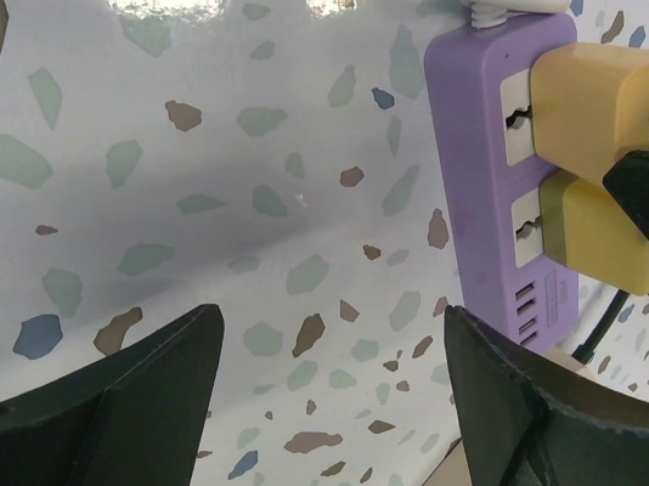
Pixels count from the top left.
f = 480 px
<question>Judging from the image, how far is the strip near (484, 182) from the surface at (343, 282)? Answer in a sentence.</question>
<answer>The vector from the strip near (484, 182) to the surface at (343, 282) has a length of 7.0cm.</answer>
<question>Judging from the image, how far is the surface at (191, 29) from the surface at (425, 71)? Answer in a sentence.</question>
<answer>The vector from the surface at (191, 29) to the surface at (425, 71) has a length of 8.8cm.</answer>
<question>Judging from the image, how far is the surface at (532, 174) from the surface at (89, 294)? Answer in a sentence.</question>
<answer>The vector from the surface at (532, 174) to the surface at (89, 294) has a length of 16.6cm.</answer>
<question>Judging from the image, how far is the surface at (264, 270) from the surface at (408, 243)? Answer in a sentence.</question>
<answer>The vector from the surface at (264, 270) to the surface at (408, 243) has a length of 6.7cm.</answer>
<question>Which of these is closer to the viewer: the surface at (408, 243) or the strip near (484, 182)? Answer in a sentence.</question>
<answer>Out of the surface at (408, 243) and the strip near (484, 182), closest to the camera is the strip near (484, 182).</answer>
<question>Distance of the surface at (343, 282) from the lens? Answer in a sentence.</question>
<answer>The estimated depth of the surface at (343, 282) from the camera is 20.0cm.</answer>
